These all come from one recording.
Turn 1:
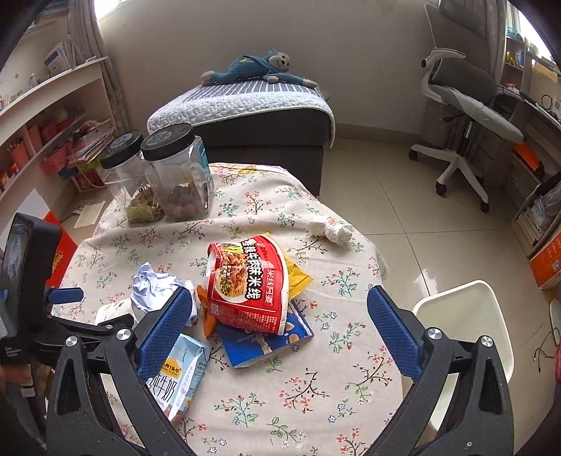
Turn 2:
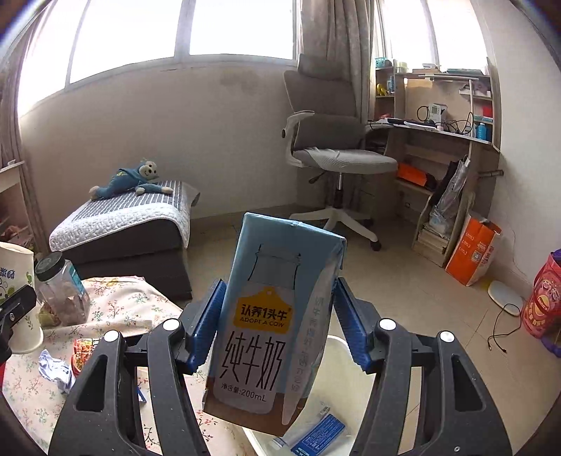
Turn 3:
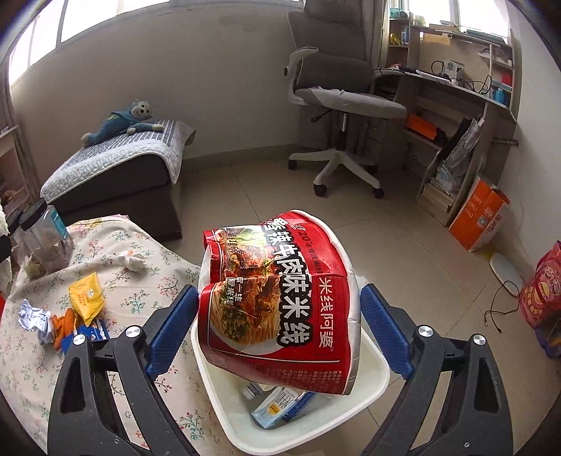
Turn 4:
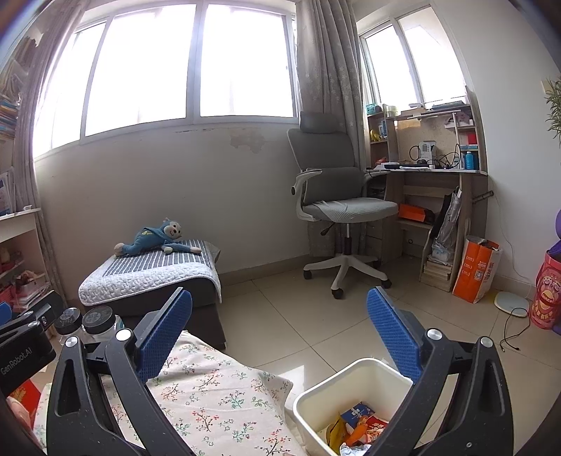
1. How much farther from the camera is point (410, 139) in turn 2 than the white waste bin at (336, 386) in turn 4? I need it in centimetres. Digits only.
89.1
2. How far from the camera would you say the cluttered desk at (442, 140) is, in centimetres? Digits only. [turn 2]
102.1
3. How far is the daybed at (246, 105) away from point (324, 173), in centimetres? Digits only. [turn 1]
51.8
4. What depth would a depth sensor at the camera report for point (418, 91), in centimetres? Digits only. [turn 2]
112.5
